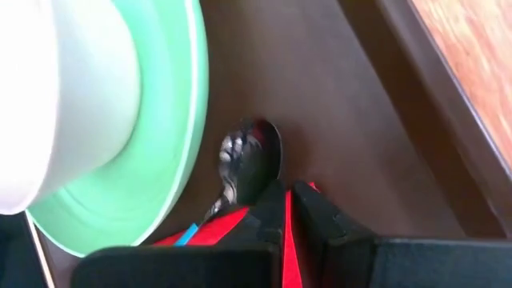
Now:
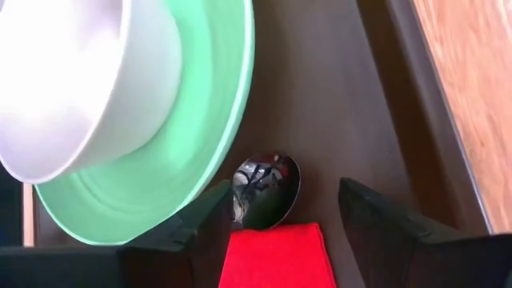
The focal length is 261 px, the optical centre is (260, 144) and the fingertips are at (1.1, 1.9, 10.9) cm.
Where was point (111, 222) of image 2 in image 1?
[112, 233]
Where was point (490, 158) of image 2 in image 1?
[478, 66]
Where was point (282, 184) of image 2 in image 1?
[262, 149]
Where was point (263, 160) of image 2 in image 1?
[239, 130]
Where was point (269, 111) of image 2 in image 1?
[237, 79]
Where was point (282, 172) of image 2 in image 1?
[258, 138]
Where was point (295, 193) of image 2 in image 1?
[279, 155]
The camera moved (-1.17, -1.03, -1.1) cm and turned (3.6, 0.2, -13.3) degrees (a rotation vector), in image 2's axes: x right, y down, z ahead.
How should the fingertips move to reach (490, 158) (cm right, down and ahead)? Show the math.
In image 1: (478, 66)
Lens distortion: small
Without the rotation = (478, 66) rotated by (-3.6, -0.2, 13.3) degrees = (484, 135)
Parallax in y = 135 - 158 = -23 px
Pixels from centre = 135 - 144 = -9 px
Depth = (focal length * move down - pixels from centre * move ahead) / parallax = (261 * (-1.03) - (-9) * (-1.1)) / (-23) = (-268.83 - 9.9) / (-23) = -278.73 / (-23) = 12.1 cm
Right of the camera = (x - centre x) * depth / focal length = (490 - 260) * 12.1 / 261 = 10.7 cm
Down from the camera = (y - centre y) * depth / focal length = (158 - 144) * 12.1 / 261 = 0.6 cm
From the fingertips = (right, down, depth) - fingertips = (10.7, 0.6, 12.1) - (1.1, 1.9, 10.9) = (9.6, -1.3, 1.2) cm
Between the fingers? no
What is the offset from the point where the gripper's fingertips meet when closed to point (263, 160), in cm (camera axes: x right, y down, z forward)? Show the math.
In image 1: (239, 130)
Lens distortion: small
Without the rotation = (239, 130) rotated by (-3.6, -0.2, 13.3) degrees = (240, 142)
Parallax in x = 240 - 263 = -23 px
Pixels from centre = 240 - 260 = -20 px
Depth = (focal length * move right - pixels from centre * move ahead) / parallax = (261 * (-1.17) - (-20) * (-1.1)) / (-23) = (-305.37 - 22) / (-23) = -327.37 / (-23) = 14.2 cm
Right of the camera = (x - centre x) * depth / focal length = (263 - 260) * 14.2 / 261 = 0.2 cm
Down from the camera = (y - centre y) * depth / focal length = (160 - 144) * 14.2 / 261 = 0.9 cm
From the fingertips = (right, down, depth) - fingertips = (0.2, 0.9, 14.2) - (1.1, 1.9, 10.9) = (-0.9, -1.0, 3.3) cm
Between the fingers? no
